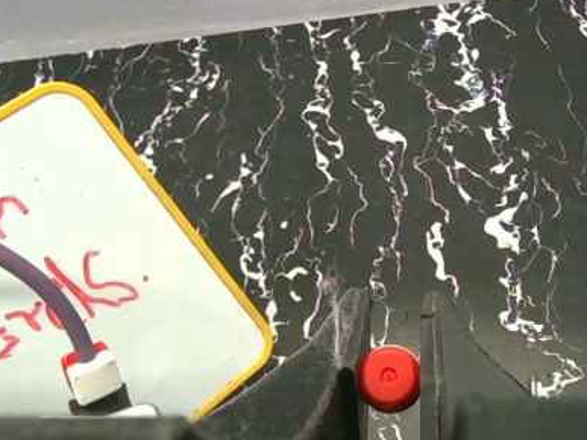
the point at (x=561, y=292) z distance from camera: 439 mm
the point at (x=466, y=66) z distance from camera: 595 mm
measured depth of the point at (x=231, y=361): 435 mm
